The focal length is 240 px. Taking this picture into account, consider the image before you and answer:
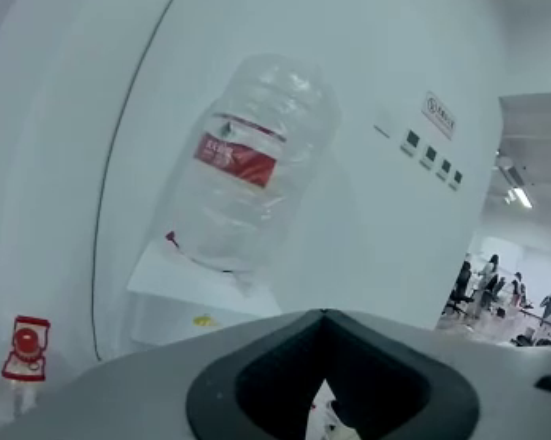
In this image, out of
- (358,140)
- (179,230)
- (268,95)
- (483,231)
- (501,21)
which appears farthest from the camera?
(483,231)

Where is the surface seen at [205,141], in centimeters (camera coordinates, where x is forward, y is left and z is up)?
(43.1, 13.4, 14.3)

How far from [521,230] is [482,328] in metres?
2.836

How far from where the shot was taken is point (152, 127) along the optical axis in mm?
539

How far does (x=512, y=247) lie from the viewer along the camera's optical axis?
13.980 feet

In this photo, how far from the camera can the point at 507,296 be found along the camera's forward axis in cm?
403.3

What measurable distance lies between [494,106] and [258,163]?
5.033ft

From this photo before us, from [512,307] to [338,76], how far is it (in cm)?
672.6

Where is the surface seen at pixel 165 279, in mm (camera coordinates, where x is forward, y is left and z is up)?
(415, 195, -105)

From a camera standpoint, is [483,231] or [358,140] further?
[483,231]

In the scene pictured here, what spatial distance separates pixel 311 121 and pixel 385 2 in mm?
748

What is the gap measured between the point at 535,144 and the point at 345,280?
4.211m

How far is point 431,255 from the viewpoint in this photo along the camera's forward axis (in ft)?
3.213

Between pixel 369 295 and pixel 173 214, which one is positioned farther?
pixel 369 295

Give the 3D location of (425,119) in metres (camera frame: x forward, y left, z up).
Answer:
(0.797, -0.602, 0.411)

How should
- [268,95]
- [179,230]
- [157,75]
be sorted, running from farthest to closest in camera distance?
[157,75] → [179,230] → [268,95]

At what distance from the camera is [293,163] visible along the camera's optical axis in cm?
42.6

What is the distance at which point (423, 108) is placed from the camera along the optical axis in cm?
78.2

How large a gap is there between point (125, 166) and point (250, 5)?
0.539 metres

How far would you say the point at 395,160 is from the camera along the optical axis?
791 millimetres

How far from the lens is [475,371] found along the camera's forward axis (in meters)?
0.043

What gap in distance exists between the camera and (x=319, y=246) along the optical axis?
30.13 inches

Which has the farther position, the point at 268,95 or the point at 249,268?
the point at 249,268
